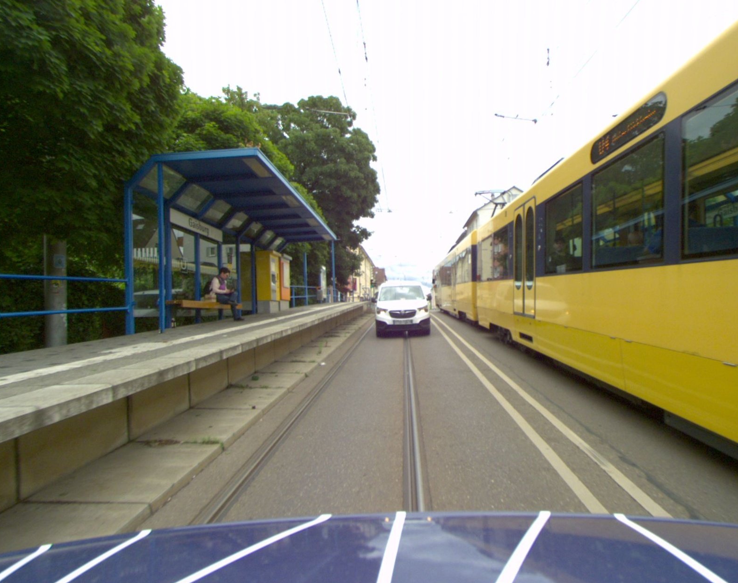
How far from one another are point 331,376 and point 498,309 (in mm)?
4136

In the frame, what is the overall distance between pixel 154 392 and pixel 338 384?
435cm

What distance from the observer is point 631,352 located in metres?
3.88

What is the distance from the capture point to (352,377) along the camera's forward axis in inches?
325

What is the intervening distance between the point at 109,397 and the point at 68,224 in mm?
5018

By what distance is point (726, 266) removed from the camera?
3.12 m

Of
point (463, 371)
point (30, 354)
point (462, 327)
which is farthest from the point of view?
point (462, 327)

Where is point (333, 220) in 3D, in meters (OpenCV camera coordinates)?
(-2.19, -4.72, 28.72)

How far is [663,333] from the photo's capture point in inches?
134

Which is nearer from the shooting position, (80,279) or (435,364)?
(435,364)

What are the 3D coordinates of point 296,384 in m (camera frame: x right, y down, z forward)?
(-1.22, 1.64, 7.60)

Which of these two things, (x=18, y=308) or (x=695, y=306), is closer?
(x=695, y=306)

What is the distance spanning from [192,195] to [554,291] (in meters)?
8.37

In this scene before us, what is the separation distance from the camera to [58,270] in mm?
9126

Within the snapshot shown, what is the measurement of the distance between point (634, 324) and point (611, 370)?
68cm

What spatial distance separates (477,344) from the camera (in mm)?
12206

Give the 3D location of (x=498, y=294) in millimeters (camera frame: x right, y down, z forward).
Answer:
(3094, 67, 9760)

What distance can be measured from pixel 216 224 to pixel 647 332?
9673 millimetres

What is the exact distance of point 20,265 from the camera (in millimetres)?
8835

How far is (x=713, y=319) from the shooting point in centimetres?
283

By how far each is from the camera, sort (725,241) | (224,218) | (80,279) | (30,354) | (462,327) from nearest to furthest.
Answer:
1. (725,241)
2. (30,354)
3. (80,279)
4. (224,218)
5. (462,327)

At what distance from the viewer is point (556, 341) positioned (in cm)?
594

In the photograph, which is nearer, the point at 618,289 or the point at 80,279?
the point at 618,289
